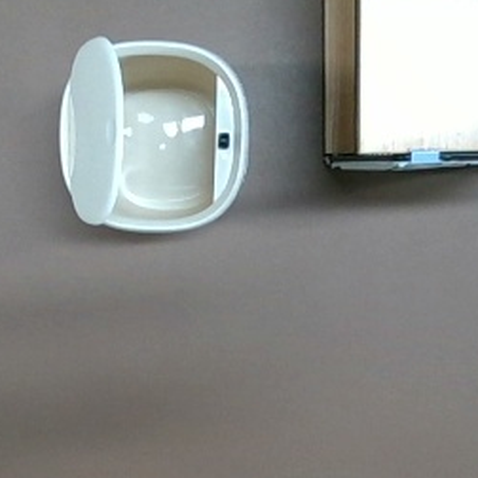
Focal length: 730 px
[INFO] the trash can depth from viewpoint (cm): 51
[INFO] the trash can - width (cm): 13
